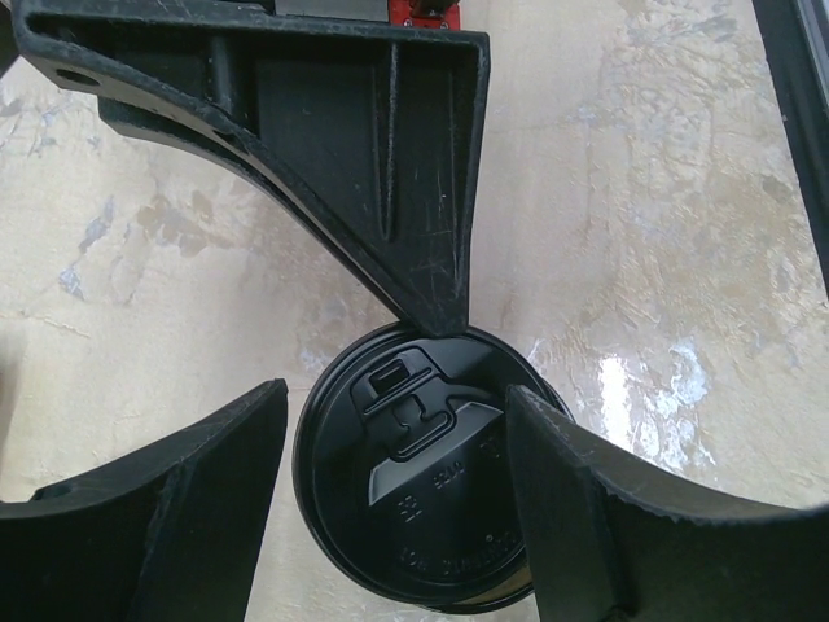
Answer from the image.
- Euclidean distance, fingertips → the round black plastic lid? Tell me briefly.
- Right now, the round black plastic lid is 2.2 cm from the gripper tips.
